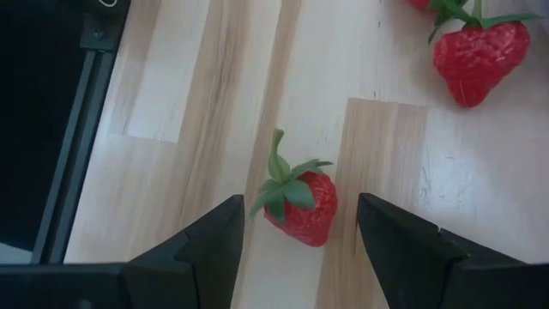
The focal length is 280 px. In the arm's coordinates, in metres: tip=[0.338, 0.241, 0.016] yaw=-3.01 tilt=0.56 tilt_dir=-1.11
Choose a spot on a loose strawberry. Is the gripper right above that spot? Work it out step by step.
Loose strawberry: at (299, 204)
Where the gripper would land: (303, 203)
Error right in the picture ≈ -0.002 m
Error up in the picture ≈ -0.001 m
Picture right, in the arm's axes = (cos(yaw), sin(yaw)) = (cos(-3.01), sin(-3.01)) = (-0.991, -0.131)
Picture up, in the arm's axes = (-sin(yaw), cos(yaw)) = (0.131, -0.991)
Move = error right * picture right + error up * picture up = -0.002 * (-0.991, -0.131) + (-0.001) * (0.131, -0.991) = (0.002, 0.001) m
New position = tip + move = (0.338, 0.241) + (0.002, 0.001) = (0.340, 0.242) m
Length of the move = sqrt(0.002^2 + 0.001^2) = 0.002 m
Lined up (within 0.02 m)? 0.002 < 0.02, so yes
